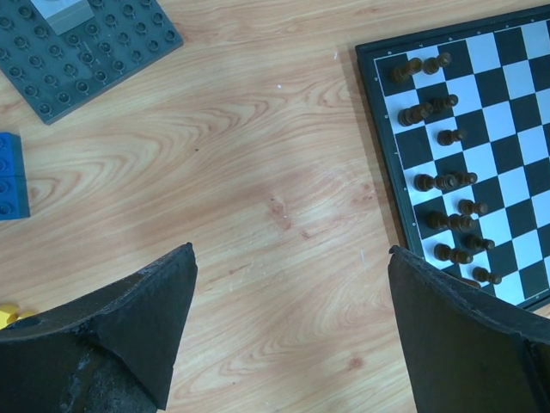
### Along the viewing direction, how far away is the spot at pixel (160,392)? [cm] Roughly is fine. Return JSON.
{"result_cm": 11}

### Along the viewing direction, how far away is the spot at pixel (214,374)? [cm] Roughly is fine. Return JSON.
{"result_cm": 34}

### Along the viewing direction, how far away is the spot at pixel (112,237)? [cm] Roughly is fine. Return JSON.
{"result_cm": 32}

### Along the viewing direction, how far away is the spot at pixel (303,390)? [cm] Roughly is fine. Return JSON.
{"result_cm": 36}

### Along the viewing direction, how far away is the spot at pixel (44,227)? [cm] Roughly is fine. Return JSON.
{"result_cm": 30}

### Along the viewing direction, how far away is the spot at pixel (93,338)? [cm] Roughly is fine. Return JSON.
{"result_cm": 7}

